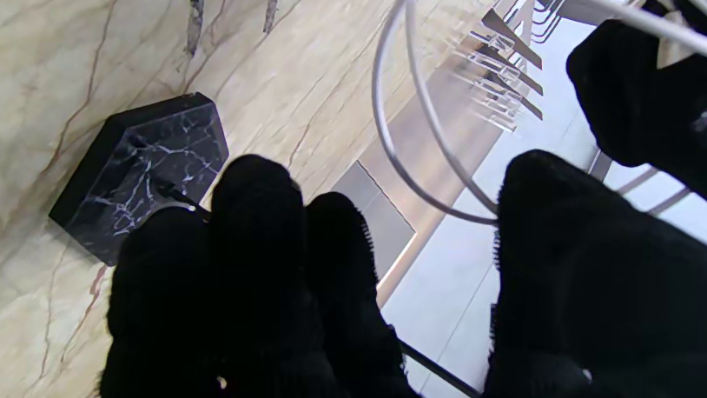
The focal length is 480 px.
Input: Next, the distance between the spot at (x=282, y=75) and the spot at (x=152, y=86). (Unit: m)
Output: 0.108 metres
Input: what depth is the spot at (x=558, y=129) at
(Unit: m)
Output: 0.784 metres
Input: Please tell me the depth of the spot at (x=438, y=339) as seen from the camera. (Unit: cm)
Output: 55.9 centimetres
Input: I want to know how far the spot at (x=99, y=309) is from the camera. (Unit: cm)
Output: 29.3 centimetres
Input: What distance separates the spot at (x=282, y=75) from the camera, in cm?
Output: 31.5 centimetres
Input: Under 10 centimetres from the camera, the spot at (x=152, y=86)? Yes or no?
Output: no
